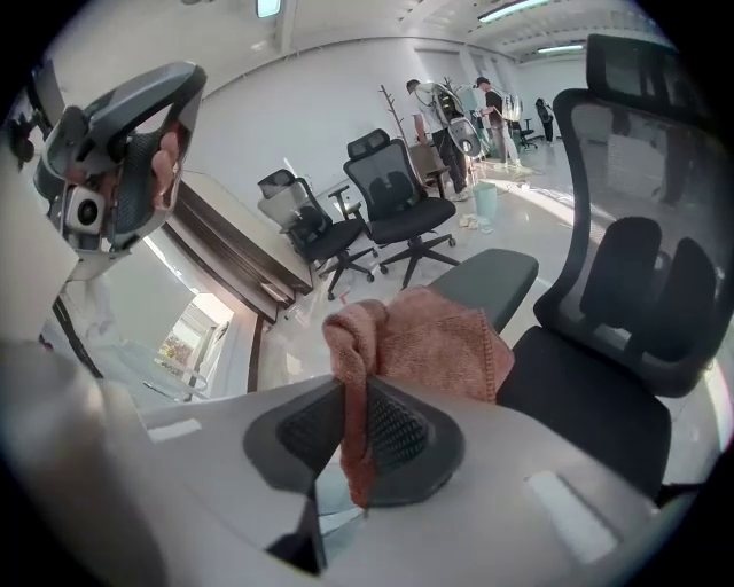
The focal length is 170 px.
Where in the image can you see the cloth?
(427,341)

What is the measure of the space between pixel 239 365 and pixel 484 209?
2.546m

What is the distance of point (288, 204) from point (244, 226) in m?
0.531

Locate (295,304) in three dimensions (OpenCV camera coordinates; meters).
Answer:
(-0.738, 0.166, 1.804)

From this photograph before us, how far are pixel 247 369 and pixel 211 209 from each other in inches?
57.02

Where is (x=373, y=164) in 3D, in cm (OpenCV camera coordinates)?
(8.0, -100.9, 122.6)

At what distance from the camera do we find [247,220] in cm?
163.8

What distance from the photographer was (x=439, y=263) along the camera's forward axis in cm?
129.0

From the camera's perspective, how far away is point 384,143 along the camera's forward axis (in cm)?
116.2

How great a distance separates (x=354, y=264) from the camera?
69.81 inches

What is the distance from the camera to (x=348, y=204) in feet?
6.683

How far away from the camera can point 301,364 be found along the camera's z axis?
1.188 metres

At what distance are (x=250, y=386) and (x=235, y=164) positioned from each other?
8.467 ft

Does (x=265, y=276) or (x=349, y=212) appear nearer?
(x=349, y=212)

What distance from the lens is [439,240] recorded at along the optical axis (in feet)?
4.342

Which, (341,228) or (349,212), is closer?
(349,212)

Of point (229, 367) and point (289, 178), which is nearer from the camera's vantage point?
point (229, 367)

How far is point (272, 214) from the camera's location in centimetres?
137.2
